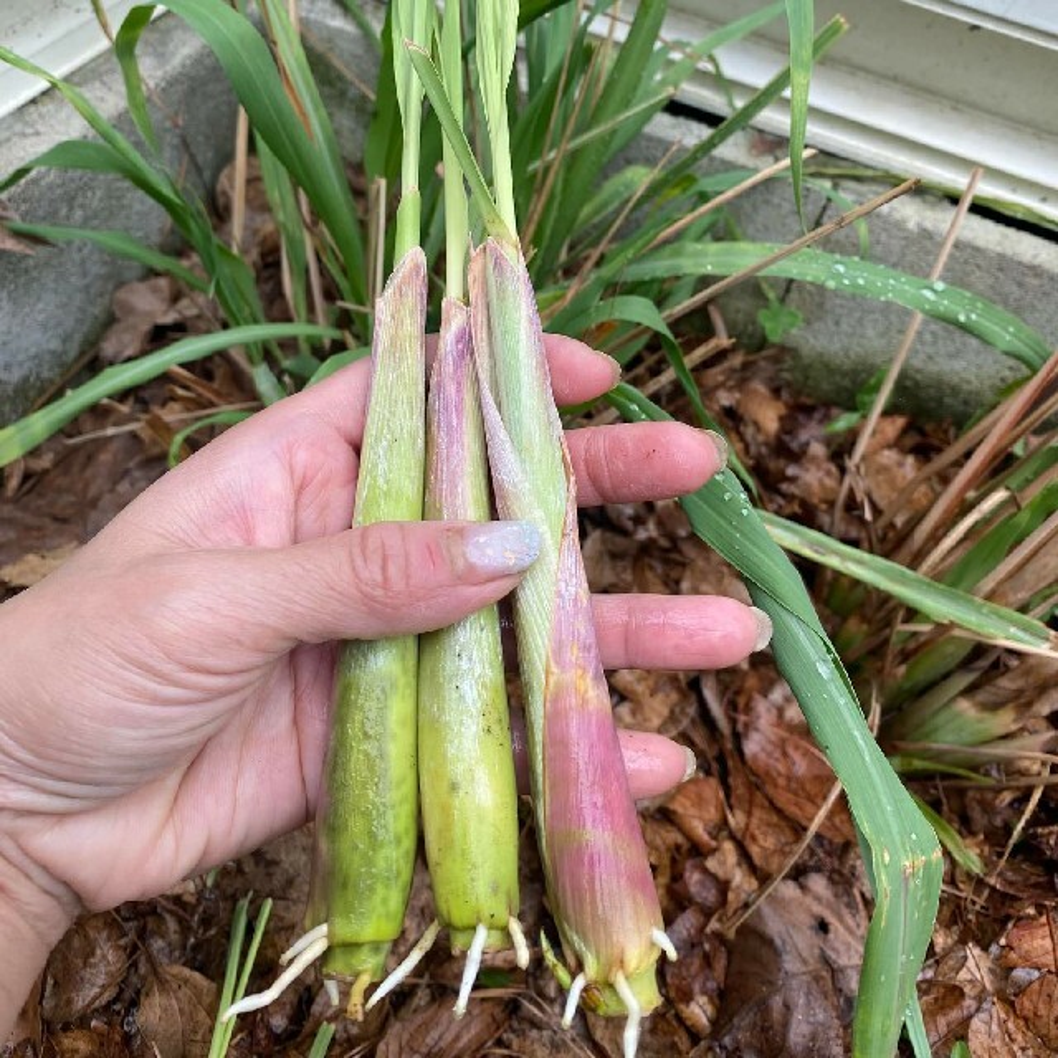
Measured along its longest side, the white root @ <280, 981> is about 1 in.
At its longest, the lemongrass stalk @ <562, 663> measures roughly 7 in.
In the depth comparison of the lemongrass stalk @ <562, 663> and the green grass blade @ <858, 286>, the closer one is the lemongrass stalk.
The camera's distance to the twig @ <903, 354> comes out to 17 in.
